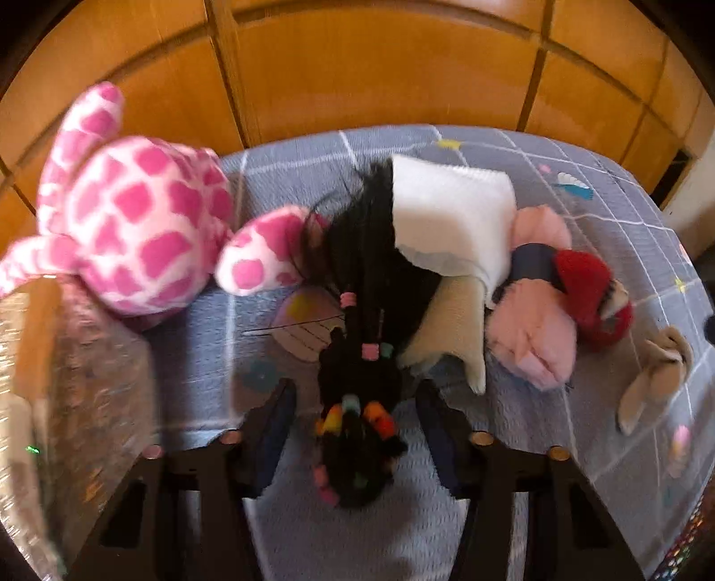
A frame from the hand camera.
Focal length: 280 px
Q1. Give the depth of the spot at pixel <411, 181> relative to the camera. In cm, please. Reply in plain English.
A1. The estimated depth of the spot at pixel <411, 181> from the camera is 12.2cm.

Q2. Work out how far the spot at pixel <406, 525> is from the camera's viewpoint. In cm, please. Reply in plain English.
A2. The spot at pixel <406, 525> is at a depth of 10.1cm.

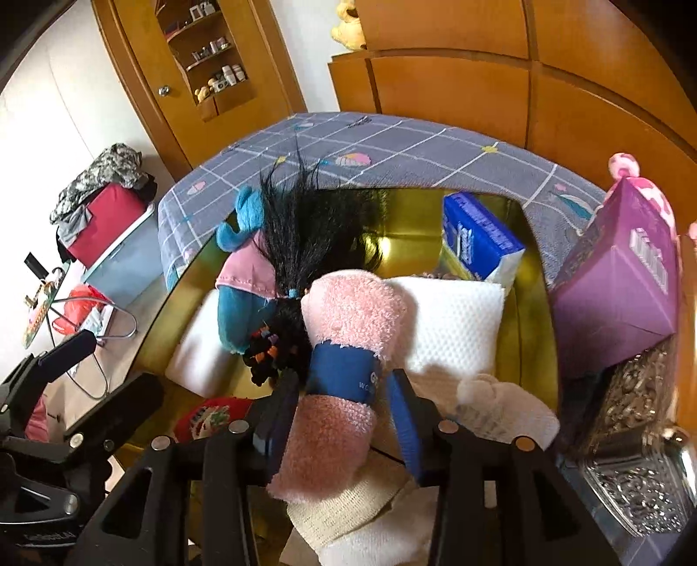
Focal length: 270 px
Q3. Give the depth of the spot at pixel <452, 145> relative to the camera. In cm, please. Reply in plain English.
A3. The estimated depth of the spot at pixel <452, 145> from the camera is 34.7cm.

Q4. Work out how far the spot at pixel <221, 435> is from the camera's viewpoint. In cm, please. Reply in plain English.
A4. The spot at pixel <221, 435> is at a depth of 7.0cm.

